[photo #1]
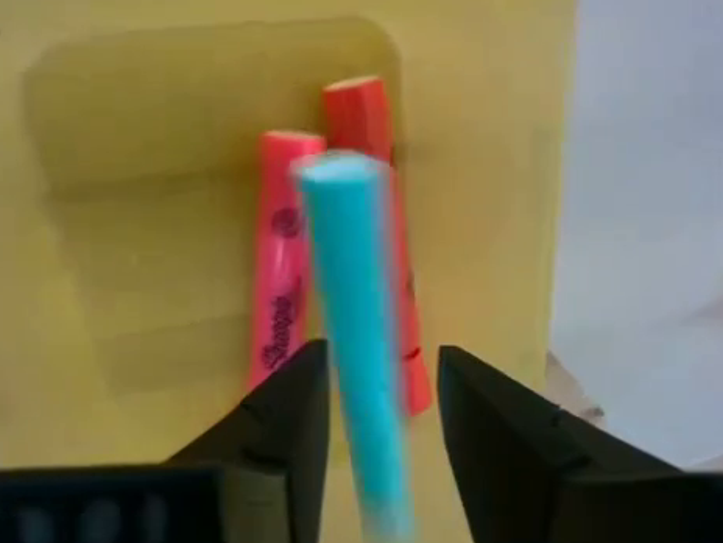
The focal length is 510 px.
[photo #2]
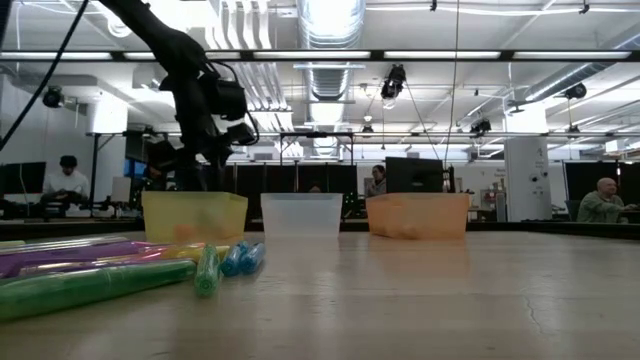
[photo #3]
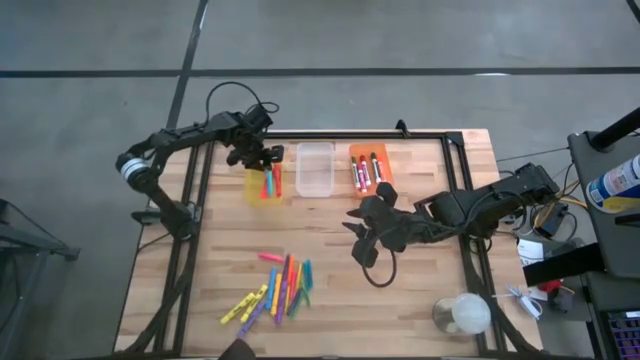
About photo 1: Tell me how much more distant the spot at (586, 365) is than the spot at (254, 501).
About 19 cm.
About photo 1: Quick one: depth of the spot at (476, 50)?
About 16 cm.
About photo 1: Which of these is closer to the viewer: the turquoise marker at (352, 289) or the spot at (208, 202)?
The turquoise marker at (352, 289).
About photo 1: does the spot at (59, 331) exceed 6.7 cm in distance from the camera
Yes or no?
Yes.
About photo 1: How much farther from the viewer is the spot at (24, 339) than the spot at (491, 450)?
About 7 cm.
